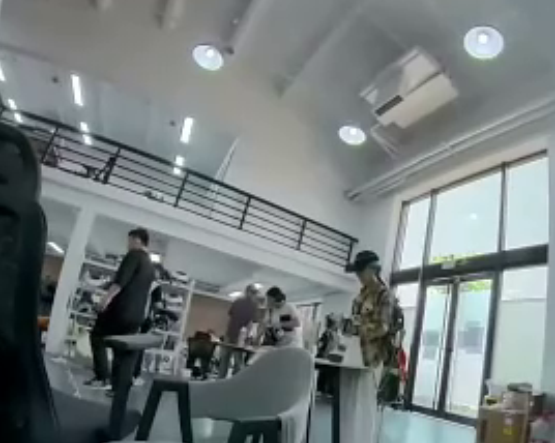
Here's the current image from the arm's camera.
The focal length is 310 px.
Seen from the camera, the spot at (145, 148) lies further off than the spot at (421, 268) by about 2.7 ft.
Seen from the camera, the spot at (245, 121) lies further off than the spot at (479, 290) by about 7.8 ft.
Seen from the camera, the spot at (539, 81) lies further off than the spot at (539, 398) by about 4.9 ft.
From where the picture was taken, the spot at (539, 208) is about 11.2 ft away.
